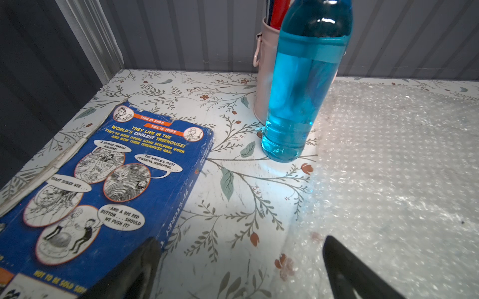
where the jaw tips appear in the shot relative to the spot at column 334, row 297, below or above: above
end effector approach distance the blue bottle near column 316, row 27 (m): 0.079
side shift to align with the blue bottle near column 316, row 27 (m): right by 0.054
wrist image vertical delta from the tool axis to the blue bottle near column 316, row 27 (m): up by 0.106
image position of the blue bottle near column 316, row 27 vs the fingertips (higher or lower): higher
